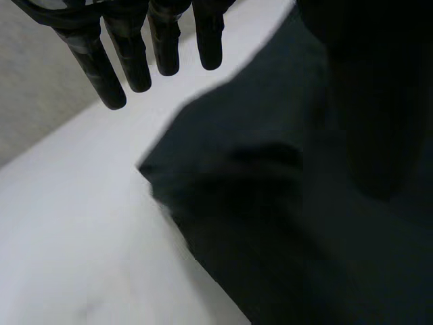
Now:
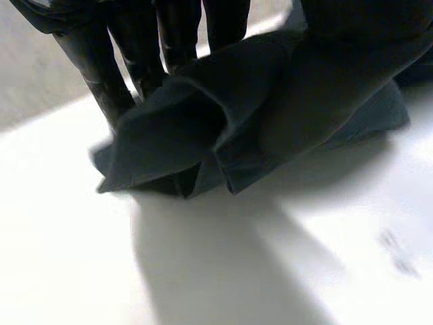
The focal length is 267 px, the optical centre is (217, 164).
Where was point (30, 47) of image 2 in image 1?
[51, 60]
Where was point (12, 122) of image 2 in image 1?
[47, 130]
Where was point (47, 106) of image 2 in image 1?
[73, 110]
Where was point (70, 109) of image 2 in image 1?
[96, 110]
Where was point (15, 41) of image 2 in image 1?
[37, 57]
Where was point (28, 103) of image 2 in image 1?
[56, 110]
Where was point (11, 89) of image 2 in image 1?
[41, 100]
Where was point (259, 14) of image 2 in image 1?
out of view
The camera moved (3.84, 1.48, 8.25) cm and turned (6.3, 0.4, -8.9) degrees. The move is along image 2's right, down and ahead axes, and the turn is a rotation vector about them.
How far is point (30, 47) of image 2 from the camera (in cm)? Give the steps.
In image 1: (51, 60)
Lens distortion: small
Without the rotation = (51, 60) rotated by (-6.3, -0.4, 8.9) degrees = (70, 69)
Disparity in x = 70 - 30 = 40 px
Pixels from centre = 70 - 217 = -147 px
Depth = (focal length * move right - pixels from centre * move ahead) / disparity = (267 * 3.84 - (-147) * 8.25) / 40 = (1025.28 - (-1212.75)) / 40 = 2238.03 / 40 = 56.0 cm
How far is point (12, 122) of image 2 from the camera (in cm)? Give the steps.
In image 1: (47, 130)
Lens distortion: small
Without the rotation = (47, 130) rotated by (-6.3, -0.4, 8.9) degrees = (52, 134)
Disparity in x = 52 - 12 = 40 px
Pixels from centre = 52 - 217 = -165 px
Depth = (focal length * move right - pixels from centre * move ahead) / disparity = (267 * 3.84 - (-165) * 8.25) / 40 = (1025.28 - (-1361.25)) / 40 = 2386.53 / 40 = 59.7 cm
